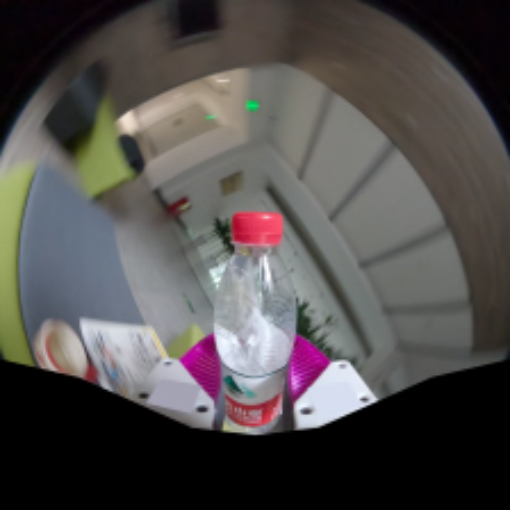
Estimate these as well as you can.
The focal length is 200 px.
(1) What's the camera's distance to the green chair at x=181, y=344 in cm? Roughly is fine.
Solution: About 95 cm.
